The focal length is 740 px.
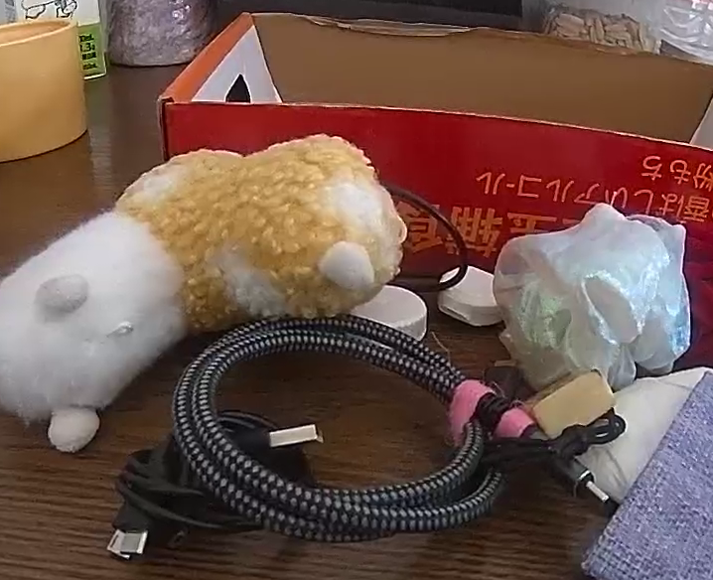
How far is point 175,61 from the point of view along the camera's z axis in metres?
0.639

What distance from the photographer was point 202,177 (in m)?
0.223

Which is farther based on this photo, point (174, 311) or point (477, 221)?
point (477, 221)

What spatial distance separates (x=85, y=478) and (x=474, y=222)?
17.0cm

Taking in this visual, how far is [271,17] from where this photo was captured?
45.5 cm

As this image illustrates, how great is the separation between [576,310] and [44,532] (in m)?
0.159

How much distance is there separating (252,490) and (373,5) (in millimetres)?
531

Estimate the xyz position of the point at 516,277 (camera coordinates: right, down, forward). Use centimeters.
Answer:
(5.0, -0.5, 22.8)

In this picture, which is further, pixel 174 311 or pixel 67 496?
pixel 174 311

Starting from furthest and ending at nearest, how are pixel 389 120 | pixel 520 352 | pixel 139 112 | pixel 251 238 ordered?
1. pixel 139 112
2. pixel 389 120
3. pixel 520 352
4. pixel 251 238

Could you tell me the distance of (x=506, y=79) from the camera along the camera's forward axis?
47.3 centimetres

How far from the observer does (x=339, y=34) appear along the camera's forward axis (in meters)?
0.461

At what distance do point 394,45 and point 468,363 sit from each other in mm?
284

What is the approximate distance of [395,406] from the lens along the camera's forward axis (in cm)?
22.7

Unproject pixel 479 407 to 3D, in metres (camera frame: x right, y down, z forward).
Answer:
(0.033, 0.031, 0.196)

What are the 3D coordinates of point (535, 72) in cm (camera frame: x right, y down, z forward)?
(11.8, -14.7, 47.0)

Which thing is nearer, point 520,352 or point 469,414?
point 469,414

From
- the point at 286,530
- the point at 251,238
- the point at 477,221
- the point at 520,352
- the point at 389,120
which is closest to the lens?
the point at 286,530

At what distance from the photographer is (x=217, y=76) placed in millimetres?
337

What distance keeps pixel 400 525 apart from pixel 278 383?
90mm

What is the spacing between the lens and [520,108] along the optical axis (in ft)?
1.583

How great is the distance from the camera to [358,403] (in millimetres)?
228

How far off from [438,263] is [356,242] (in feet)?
0.324
